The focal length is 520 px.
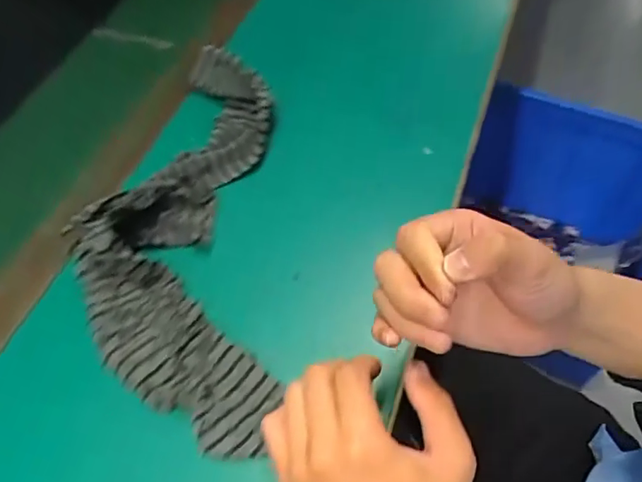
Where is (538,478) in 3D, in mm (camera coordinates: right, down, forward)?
(212, 231, 508)

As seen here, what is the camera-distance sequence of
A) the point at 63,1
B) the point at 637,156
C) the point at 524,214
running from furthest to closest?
the point at 524,214 → the point at 637,156 → the point at 63,1

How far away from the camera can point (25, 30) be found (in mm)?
868

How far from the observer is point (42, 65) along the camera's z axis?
909 millimetres

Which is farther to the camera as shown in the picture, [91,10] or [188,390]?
[91,10]

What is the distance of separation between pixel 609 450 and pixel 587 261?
0.798 meters

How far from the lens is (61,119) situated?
0.731 meters

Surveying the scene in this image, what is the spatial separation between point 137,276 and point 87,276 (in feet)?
0.130

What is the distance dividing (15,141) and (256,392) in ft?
1.981

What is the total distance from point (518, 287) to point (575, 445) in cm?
35.9

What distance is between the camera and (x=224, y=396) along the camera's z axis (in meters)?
0.370

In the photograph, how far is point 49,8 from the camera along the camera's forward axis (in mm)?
846

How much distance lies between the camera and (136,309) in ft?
1.335

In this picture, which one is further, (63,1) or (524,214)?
(524,214)

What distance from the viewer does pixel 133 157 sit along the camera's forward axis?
2.585ft

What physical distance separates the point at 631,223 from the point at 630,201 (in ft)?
0.292

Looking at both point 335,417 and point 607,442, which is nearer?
point 335,417

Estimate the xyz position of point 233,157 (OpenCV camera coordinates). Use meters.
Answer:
(-0.086, -0.081, 0.511)

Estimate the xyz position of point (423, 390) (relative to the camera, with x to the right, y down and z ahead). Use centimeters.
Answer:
(5.8, 8.5, 29.8)

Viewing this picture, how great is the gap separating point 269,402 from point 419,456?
126mm

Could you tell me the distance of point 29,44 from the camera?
0.885 metres

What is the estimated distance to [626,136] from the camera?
3.262 feet

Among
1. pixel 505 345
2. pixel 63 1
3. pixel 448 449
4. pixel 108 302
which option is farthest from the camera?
pixel 63 1
